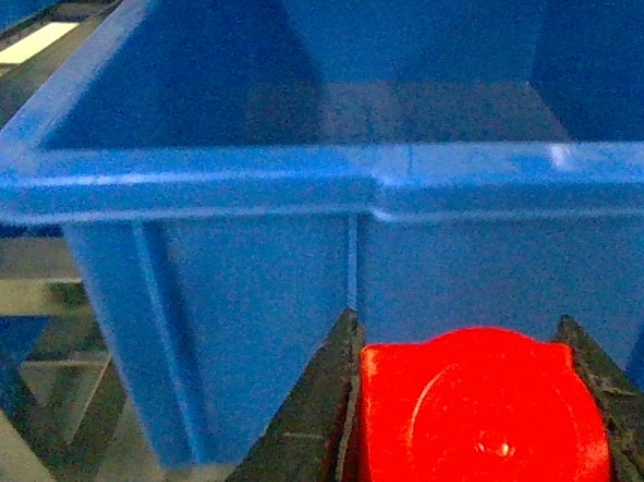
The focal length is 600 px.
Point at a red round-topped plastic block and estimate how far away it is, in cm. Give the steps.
Location: (481, 443)
Edge pixels: (363, 434), (605, 434)
Span in the image = 605 - 363 = 242 px
True span ≈ 2.9 cm
Distance from the camera = focal length × true span / span in the image = 600 × 2.9 / 242 = 7.2 cm
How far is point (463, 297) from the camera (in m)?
0.221
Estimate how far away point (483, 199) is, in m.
0.181
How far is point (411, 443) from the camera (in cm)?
6.8
